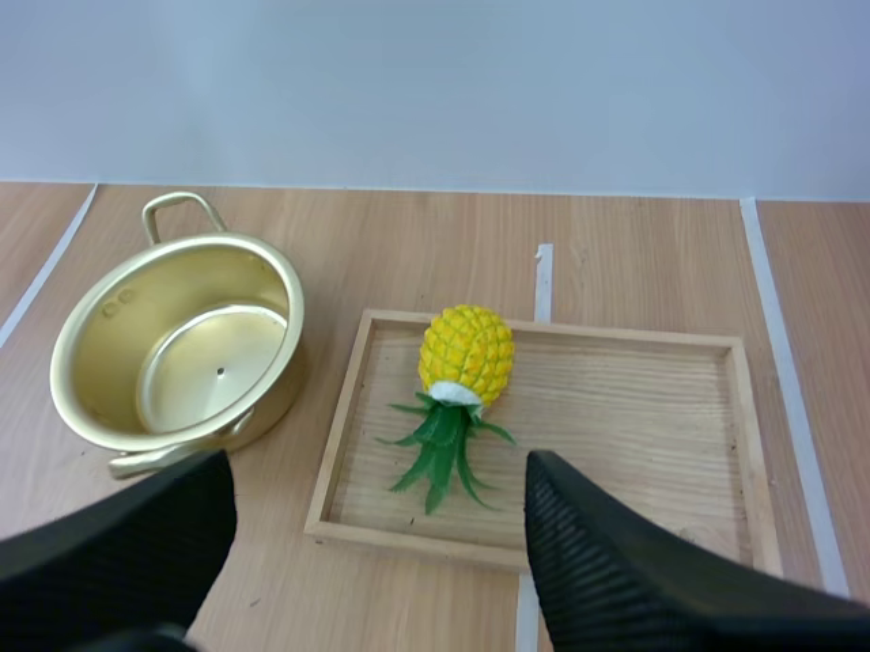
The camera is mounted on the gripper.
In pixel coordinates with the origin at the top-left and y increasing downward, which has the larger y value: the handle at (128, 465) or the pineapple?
the handle
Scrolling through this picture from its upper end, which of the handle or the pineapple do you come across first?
the pineapple
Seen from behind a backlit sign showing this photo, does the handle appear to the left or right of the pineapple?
right
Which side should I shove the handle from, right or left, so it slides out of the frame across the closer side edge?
right
